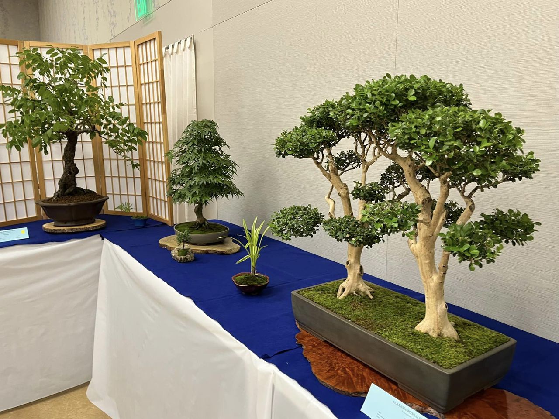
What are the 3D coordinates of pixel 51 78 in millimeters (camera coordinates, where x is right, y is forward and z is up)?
(-1274, 2240, 733)

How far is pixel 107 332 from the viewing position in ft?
6.97

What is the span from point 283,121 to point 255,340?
121cm

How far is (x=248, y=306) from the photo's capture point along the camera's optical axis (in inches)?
53.1

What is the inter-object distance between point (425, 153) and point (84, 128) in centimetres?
221

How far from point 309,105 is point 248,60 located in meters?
0.61

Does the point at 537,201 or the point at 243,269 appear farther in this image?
the point at 243,269

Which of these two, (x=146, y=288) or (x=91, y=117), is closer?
(x=146, y=288)

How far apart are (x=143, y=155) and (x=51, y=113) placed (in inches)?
26.5

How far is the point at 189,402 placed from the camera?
4.45ft

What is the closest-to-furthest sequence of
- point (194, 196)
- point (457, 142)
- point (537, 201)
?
point (457, 142) < point (537, 201) < point (194, 196)

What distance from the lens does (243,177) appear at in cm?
242

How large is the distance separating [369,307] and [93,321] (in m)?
1.94

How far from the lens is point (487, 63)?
1.18 m

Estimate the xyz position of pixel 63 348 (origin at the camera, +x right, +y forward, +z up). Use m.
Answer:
(-1.26, 2.33, -0.81)

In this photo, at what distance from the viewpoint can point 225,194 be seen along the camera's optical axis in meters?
2.09

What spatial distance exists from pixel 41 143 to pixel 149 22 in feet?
5.28

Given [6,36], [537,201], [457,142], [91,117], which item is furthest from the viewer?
[6,36]

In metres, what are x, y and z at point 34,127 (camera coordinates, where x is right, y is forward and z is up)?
(-1.32, 2.17, 0.44)

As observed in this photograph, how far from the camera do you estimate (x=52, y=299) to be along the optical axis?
7.40ft

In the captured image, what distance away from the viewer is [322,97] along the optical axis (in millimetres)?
1771

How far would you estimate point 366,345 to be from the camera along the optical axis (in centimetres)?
92

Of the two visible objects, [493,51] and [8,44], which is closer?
[493,51]
